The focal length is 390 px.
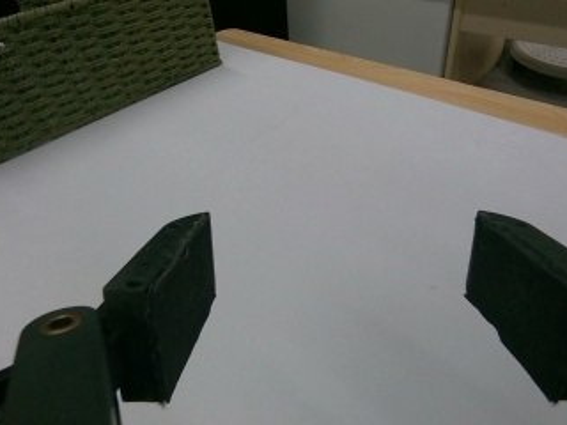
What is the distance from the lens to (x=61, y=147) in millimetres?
419

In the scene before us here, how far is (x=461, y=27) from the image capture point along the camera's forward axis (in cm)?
131.9

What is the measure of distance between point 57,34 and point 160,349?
434 mm

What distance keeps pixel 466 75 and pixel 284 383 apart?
1675 millimetres

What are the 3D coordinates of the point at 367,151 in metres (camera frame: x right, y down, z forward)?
(0.077, -0.056, 0.347)

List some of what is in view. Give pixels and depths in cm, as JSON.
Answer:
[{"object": "basket", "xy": [57, 71], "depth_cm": 40.9}]

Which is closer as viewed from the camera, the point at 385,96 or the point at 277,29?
the point at 385,96

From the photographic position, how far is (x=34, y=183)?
376mm

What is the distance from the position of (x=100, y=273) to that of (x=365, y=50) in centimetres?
157.9

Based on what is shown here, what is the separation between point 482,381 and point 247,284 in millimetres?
147

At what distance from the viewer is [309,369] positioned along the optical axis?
0.207 meters

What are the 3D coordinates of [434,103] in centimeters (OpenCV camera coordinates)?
(16.1, -11.5, 39.6)

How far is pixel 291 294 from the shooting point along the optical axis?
244mm

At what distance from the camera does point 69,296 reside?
0.878 feet

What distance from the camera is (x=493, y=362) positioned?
0.636 feet

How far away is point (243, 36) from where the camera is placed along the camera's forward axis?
0.659 metres

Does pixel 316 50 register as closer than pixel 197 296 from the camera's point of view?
No

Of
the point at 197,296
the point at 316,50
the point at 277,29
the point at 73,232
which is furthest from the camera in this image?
the point at 277,29
